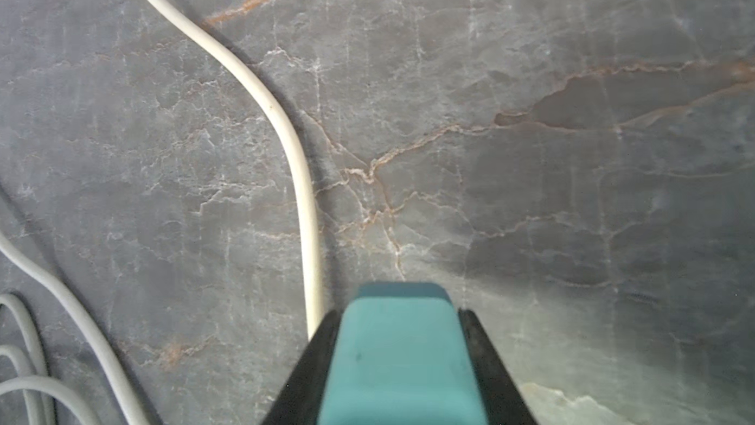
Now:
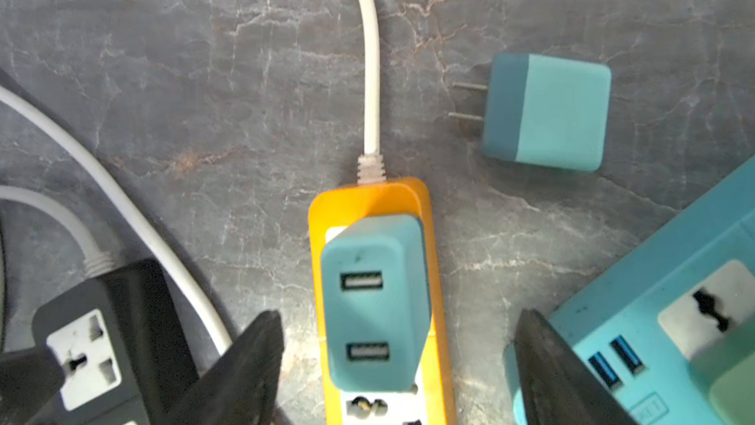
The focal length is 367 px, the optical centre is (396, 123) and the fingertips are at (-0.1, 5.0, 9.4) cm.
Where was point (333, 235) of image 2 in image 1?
out of view
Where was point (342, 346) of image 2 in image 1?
out of view
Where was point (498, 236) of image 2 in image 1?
out of view
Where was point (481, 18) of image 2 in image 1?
[432, 182]
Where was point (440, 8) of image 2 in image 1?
[384, 172]
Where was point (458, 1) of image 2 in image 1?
[402, 162]
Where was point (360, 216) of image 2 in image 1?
out of view
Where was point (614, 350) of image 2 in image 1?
out of view
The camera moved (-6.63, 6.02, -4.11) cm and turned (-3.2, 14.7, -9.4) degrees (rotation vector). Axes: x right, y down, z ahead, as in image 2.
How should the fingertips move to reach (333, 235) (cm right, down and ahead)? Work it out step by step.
In image 1: out of view, so can't triangulate
Depth by eye: about 15.2 cm
Right of the camera: about -2.6 cm
Down from the camera: about 4.3 cm
Offset = (right, down, depth) - fingertips = (-2.6, 4.3, 15.2) - (-0.1, 5.0, 9.4) = (-2.5, -0.7, 5.8) cm
Would the fingertips close on that exact spot? no
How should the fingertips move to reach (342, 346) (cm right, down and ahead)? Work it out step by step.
In image 1: out of view, so can't triangulate
Depth by eye: about 10.3 cm
Right of the camera: about -1.5 cm
Down from the camera: about 5.9 cm
Offset = (right, down, depth) - fingertips = (-1.5, 5.9, 10.3) - (-0.1, 5.0, 9.4) = (-1.4, 0.9, 0.9) cm
Would the fingertips close on that exact spot? maybe
